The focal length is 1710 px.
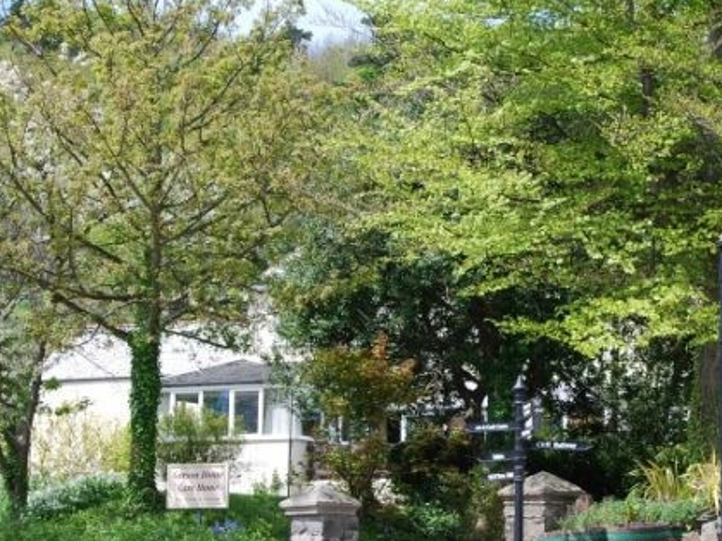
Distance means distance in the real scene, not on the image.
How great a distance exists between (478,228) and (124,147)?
588 centimetres

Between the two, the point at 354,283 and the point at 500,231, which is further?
the point at 354,283

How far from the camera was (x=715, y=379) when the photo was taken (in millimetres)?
21900

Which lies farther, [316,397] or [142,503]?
[316,397]

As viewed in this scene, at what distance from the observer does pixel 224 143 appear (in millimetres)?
24462

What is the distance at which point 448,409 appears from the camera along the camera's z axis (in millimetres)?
31301

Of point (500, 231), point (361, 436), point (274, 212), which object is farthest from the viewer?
point (361, 436)

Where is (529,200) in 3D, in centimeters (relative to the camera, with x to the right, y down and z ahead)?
(212, -88, 2140)

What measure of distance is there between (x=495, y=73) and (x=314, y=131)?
4623 mm

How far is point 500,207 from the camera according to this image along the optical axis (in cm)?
2072

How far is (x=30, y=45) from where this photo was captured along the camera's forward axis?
26.6 meters

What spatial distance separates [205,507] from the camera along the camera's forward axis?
2476 cm

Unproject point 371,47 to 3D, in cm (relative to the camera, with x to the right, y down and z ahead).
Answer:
(19, -403, 3092)

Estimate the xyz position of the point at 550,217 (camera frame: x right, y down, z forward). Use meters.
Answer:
(2.33, -0.65, 20.93)

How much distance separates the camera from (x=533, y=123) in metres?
22.2

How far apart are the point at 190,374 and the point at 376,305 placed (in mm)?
14369

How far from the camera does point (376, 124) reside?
30.0 metres

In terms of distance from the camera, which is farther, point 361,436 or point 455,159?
point 361,436

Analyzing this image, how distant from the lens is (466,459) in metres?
30.7

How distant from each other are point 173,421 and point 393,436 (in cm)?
492

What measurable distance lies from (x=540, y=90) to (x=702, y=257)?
2.89m

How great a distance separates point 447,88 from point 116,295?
5.71 m

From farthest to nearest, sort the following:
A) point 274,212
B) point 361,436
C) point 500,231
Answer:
point 361,436
point 274,212
point 500,231
